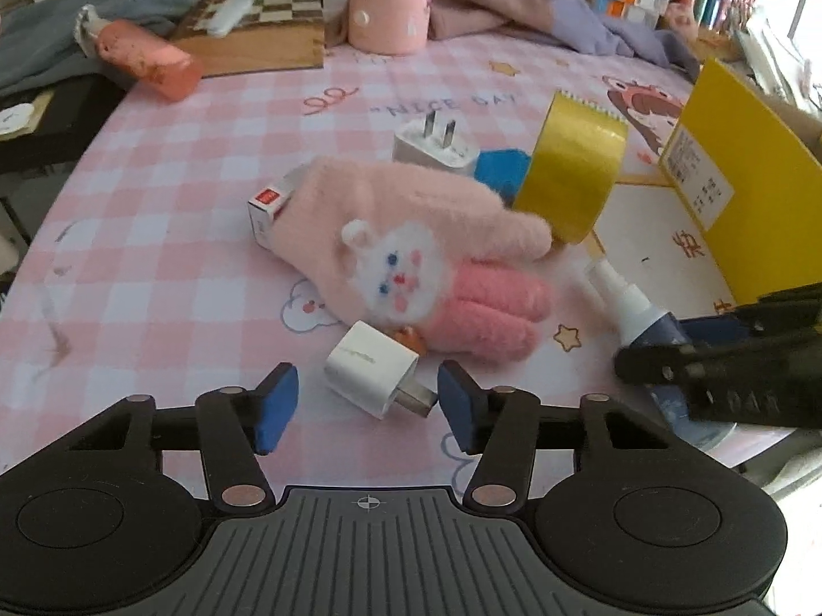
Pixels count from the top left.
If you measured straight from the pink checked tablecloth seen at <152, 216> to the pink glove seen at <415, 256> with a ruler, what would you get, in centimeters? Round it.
17

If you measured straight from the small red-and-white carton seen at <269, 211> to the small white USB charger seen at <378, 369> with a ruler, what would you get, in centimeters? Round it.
10

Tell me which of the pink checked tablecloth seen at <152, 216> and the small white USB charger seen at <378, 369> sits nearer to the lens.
small white USB charger

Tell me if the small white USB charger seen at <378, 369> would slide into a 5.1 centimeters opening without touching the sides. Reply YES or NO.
YES

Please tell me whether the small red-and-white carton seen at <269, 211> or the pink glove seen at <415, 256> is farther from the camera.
small red-and-white carton

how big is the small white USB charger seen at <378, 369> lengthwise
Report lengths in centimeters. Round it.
4

